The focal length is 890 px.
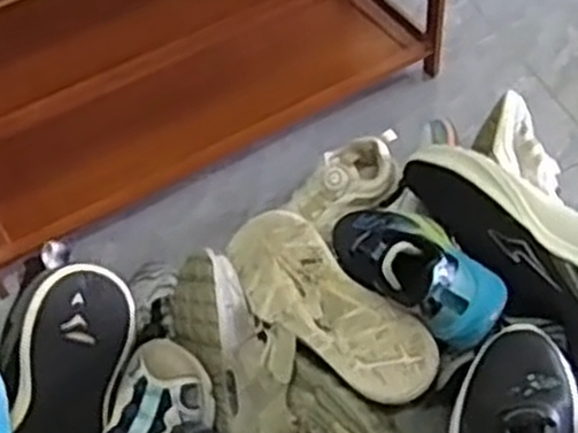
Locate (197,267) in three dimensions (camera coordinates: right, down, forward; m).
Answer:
(-0.089, 0.049, 0.863)

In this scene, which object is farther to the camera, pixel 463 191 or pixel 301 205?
pixel 301 205

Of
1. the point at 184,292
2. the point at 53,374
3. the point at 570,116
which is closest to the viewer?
the point at 184,292

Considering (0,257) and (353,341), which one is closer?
(353,341)

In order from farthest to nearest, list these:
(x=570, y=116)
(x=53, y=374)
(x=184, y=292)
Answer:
1. (x=570, y=116)
2. (x=53, y=374)
3. (x=184, y=292)

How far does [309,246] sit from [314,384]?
0.491 feet

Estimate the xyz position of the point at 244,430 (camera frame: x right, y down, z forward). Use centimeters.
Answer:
(-4.3, 20.5, 84.4)

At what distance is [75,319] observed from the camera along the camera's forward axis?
808mm

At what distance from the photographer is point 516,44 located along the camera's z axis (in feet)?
4.300

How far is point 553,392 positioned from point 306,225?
13.06 inches

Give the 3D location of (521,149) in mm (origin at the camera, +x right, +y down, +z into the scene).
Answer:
(282, -81, 1069)

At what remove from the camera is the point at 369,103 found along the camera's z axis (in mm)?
1205

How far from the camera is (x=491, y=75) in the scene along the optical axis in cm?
125.6

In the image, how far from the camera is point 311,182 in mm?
1070

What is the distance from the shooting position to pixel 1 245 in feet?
3.454

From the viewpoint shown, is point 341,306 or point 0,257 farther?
point 0,257

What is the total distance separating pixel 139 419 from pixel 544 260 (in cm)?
41.1

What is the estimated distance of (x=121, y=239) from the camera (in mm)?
1114

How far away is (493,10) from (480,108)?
0.252 metres

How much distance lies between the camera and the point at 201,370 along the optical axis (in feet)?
2.749

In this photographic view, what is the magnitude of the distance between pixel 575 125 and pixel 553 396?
0.546 m

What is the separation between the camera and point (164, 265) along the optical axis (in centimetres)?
101.8

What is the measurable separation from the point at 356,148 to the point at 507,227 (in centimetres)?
26.7
